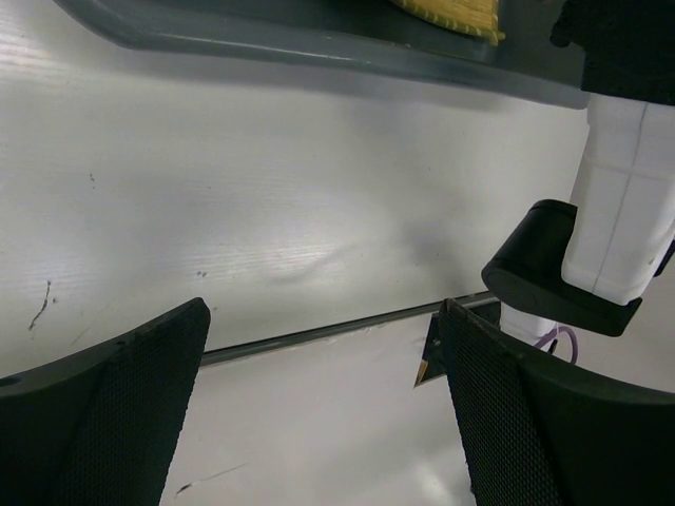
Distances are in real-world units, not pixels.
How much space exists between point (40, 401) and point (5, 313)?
30.4 centimetres

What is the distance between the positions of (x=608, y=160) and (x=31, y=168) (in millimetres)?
372

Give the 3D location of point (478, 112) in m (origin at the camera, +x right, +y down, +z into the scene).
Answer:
(0.186, -0.191, 0.546)

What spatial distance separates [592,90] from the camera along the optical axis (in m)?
0.203

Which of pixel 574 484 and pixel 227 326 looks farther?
pixel 227 326

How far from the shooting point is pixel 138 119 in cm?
31.1

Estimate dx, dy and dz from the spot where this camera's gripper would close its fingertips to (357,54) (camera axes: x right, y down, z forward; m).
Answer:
(0.017, -0.135, 0.091)

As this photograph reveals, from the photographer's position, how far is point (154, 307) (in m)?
0.364

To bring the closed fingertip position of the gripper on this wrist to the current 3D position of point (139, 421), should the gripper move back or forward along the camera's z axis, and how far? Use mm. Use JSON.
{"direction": "back", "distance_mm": 51}

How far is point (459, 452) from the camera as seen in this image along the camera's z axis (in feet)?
2.733

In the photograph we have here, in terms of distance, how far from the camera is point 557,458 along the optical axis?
0.221 ft

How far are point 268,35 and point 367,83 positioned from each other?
0.239 m

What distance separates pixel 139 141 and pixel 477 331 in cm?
30.1

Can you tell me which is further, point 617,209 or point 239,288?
point 239,288

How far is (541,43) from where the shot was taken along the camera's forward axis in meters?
0.462

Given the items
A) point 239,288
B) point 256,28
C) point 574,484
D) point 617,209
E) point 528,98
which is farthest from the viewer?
point 239,288

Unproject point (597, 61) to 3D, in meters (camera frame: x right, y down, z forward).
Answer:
(0.118, -0.089, 0.187)

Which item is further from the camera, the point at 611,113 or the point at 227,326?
the point at 227,326

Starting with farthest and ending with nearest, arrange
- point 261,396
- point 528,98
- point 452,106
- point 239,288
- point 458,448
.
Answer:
point 458,448, point 452,106, point 261,396, point 239,288, point 528,98

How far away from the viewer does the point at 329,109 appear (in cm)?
40.8

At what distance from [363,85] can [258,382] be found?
1.101 ft

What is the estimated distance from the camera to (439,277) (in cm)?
60.8

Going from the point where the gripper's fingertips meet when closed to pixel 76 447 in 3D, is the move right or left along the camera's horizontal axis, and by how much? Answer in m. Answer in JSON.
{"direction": "left", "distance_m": 0.042}

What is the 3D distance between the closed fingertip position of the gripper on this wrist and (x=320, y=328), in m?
0.354

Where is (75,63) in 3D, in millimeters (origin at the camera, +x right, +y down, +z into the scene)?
(-178, -131, 278)

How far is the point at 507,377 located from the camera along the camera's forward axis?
0.286ft

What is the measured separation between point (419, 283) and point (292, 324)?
20.5 cm
